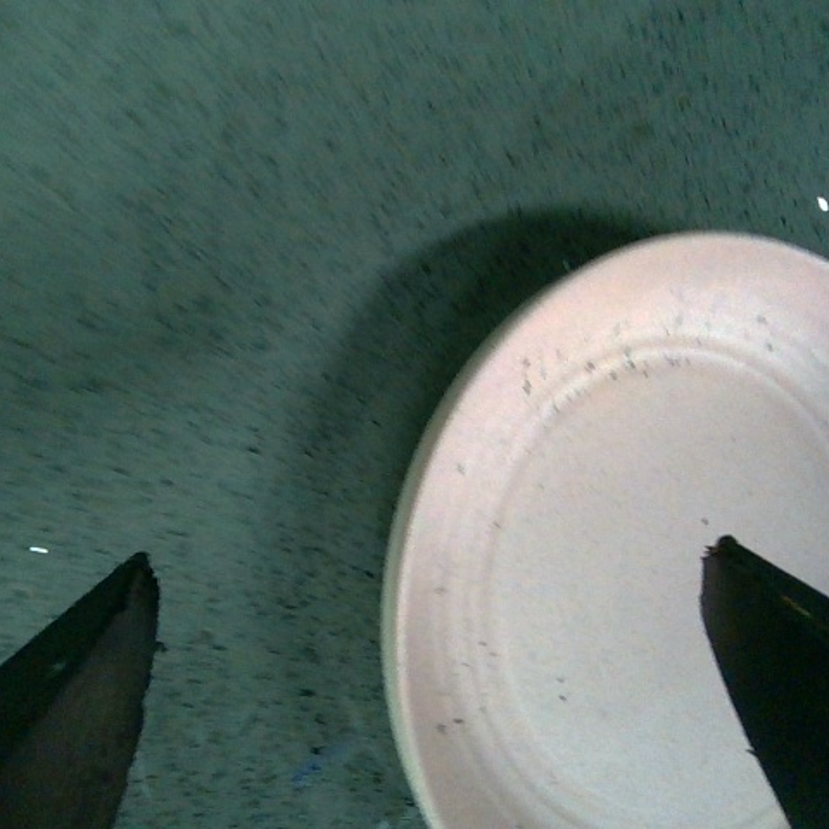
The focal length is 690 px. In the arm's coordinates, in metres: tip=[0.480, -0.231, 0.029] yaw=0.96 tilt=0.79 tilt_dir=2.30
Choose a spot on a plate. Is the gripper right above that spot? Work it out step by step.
Plate: at (710, 387)
Going straight down, the gripper lands at: (307, 580)
Gap right in the image: about 0.132 m
Gap up in the image: about 0.066 m
Image right, in the arm's axes = (cos(yaw), sin(yaw)) = (cos(0.96), sin(0.96)) = (0.574, 0.819)
Image up, in the arm's axes = (-sin(yaw), cos(yaw)) = (-0.819, 0.574)
Move = gap right * image right + gap up * image up = 0.132 * (0.574, 0.819) + 0.066 * (-0.819, 0.574) = (0.022, 0.146) m
Target = tip + move = (0.480, -0.231) + (0.022, 0.146) = (0.502, -0.085) m
Distance to move = sqrt(0.022^2 + 0.146^2) = 0.148 m
Lined up (within 0.02 m)? 0.148 >= 0.02, so no
